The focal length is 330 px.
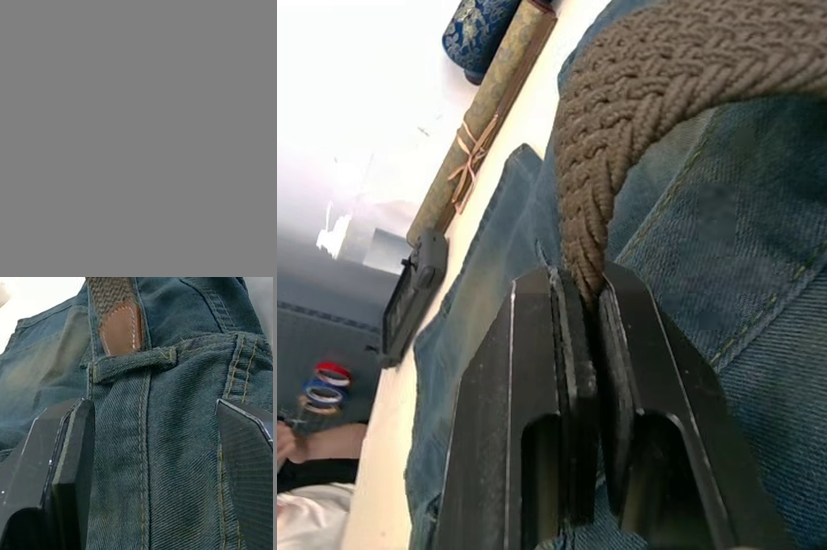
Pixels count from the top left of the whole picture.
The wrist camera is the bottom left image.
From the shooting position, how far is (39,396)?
1.047ft

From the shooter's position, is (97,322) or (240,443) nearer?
(240,443)

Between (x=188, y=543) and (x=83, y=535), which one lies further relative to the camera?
(x=188, y=543)

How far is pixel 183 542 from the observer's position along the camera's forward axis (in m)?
0.134

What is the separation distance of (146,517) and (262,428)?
89 millimetres

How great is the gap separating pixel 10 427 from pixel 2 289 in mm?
534

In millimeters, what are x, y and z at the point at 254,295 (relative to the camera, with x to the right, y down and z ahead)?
(80, -79, 219)

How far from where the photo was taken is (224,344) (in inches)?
7.56

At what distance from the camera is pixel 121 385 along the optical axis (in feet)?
0.690

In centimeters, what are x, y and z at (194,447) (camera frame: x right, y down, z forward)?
(2.8, 1.6, 16.0)

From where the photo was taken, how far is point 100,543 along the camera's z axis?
0.156m

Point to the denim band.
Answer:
(153, 483)

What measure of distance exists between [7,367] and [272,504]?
433 mm

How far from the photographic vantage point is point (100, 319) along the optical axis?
0.805 ft

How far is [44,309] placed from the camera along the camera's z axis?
50.7 cm

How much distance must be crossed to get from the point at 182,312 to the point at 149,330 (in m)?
0.027

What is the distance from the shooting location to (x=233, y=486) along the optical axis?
90 mm

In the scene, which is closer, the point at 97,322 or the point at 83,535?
the point at 83,535
